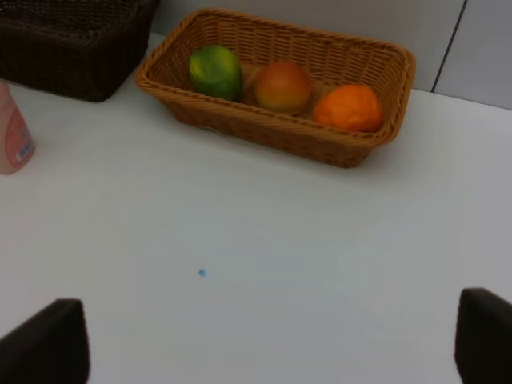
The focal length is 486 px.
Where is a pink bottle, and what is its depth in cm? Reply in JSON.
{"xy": [12, 132], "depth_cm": 47.8}
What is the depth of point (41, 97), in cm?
58.2
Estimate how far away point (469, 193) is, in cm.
52.2
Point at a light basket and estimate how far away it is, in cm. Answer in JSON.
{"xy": [257, 123], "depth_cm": 49.6}
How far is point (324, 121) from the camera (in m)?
0.517
